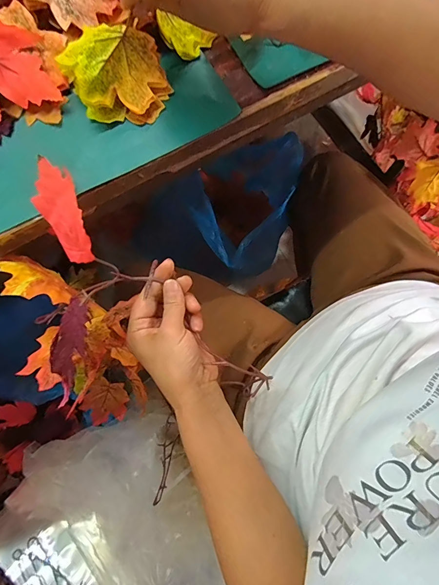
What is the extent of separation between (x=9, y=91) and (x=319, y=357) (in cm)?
41.8

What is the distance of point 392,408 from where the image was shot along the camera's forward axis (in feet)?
0.88

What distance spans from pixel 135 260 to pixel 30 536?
29.25 inches

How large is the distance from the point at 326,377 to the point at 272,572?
0.574 ft

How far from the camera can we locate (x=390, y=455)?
9.46 inches

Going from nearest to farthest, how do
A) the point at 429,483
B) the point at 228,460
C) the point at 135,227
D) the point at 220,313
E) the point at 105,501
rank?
the point at 429,483 < the point at 228,460 < the point at 220,313 < the point at 105,501 < the point at 135,227

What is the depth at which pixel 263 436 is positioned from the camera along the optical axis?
381 mm

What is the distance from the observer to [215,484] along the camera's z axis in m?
0.30

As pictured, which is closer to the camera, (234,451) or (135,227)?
(234,451)

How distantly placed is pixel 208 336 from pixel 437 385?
0.28 meters

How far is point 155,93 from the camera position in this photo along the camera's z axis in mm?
343

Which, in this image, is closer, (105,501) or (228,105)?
(228,105)

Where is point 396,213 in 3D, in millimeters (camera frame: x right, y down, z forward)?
(282, -125, 542)

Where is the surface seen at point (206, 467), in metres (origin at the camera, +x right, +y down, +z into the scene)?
(-0.012, 0.155, 0.302)

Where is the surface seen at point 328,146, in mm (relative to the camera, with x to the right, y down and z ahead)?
(355, -477, 1112)

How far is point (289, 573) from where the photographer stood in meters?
0.29

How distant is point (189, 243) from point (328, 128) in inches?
20.75

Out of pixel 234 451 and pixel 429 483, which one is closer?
pixel 429 483

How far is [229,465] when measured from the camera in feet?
1.00

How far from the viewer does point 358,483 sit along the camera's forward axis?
0.24 metres

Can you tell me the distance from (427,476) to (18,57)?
19.22 inches

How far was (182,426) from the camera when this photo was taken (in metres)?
0.30

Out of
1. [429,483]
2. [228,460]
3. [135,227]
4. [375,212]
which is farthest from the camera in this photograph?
[135,227]
